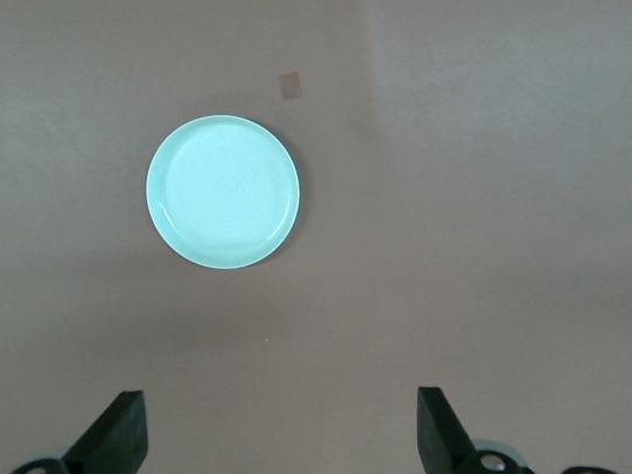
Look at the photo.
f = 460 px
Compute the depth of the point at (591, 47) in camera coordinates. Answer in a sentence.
Its depth is about 0.525 metres.
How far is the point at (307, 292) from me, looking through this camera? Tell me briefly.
Around 0.581 metres.
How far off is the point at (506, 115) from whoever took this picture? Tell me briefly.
Around 0.539 metres.
